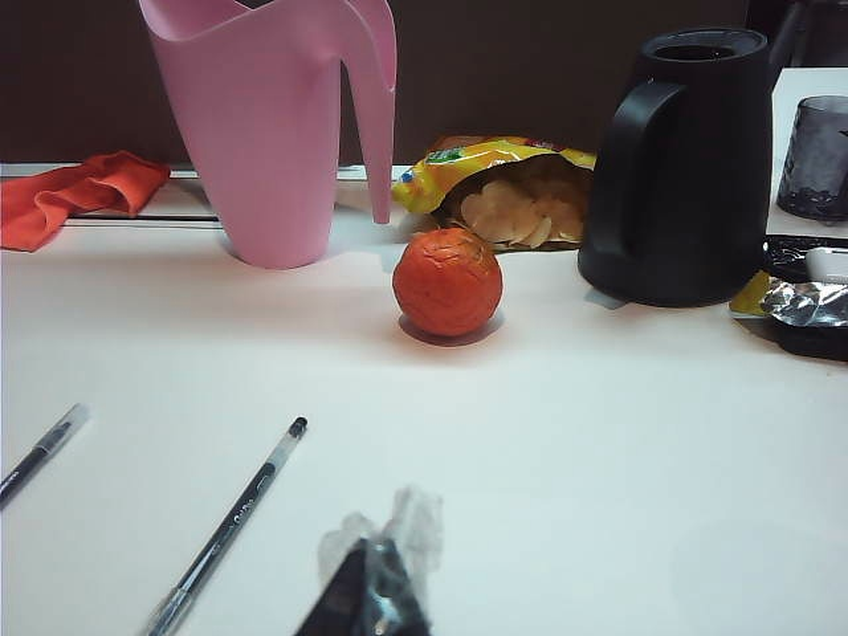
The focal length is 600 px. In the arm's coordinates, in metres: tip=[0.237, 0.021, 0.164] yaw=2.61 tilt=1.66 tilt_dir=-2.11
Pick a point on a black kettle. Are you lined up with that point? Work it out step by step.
Black kettle: pixel (683, 166)
Spot straight below the gripper: below the picture
Offset right in the picture ≈ 0.167 m
Offset up in the picture ≈ 0.332 m
Picture right, in the arm's axes = (cos(yaw), sin(yaw)) = (cos(2.61), sin(2.61)) = (-0.862, 0.507)
Picture up, in the arm's axes = (-sin(yaw), cos(yaw)) = (-0.507, -0.862)
Move = offset right × picture right + offset up × picture up = 0.167 × (-0.862, 0.507) + 0.332 × (-0.507, -0.862) = (-0.312, -0.202) m
Target = tip + move = (0.237, 0.021) + (-0.312, -0.202) = (-0.075, -0.181) m
Length of the move = √((-0.312)² + (-0.202)²) = 0.372 m
Lined up (within 0.02 m)? 0.372 ≥ 0.02, so no
